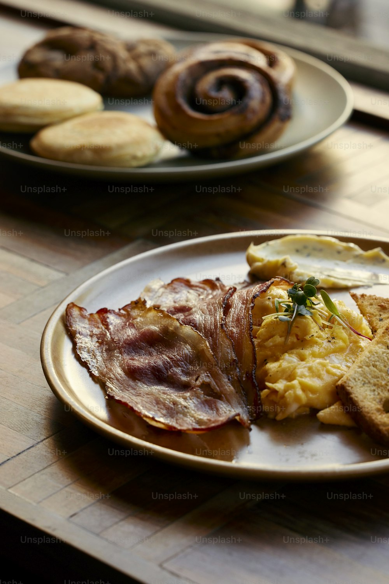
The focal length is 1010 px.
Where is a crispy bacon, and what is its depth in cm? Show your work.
Location: (155, 367)
Edge pixels: (66, 311), (247, 424)
Size in the image = √((247 - 66)² + (424 - 311)²) = 213 px
Real size ≈ 12.1 cm
Depth = focal length × real size / size in the image = 1010 × 12.1 / 213 = 57.4 cm
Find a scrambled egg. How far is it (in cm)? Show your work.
Location: (303, 360)
Edge pixels: (282, 285), (325, 423)
Size in the image = √((325 - 282)² + (423 - 285)²) = 145 px
Real size ≈ 8.2 cm
Depth = focal length × real size / size in the image = 1010 × 8.2 / 145 = 57.1 cm
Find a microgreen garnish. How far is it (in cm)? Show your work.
Location: (309, 307)
Edge pixels: (275, 300), (368, 339)
Size in the image = √((368 - 275)² + (339 - 300)²) = 101 px
Real size ≈ 5.9 cm
Depth = focal length × real size / size in the image = 1010 × 5.9 / 101 = 59.0 cm
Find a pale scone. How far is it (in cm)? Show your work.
Location: (101, 141)
Edge pixels: (31, 141), (164, 140)
Size in the image = √((164 - 31)² + (141 - 140)²) = 133 px
Real size ≈ 11.0 cm
Depth = focal length × real size / size in the image = 1010 × 11.0 / 133 = 83.5 cm
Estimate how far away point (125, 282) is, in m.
0.670
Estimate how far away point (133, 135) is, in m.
0.838
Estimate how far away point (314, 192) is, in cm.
87.2
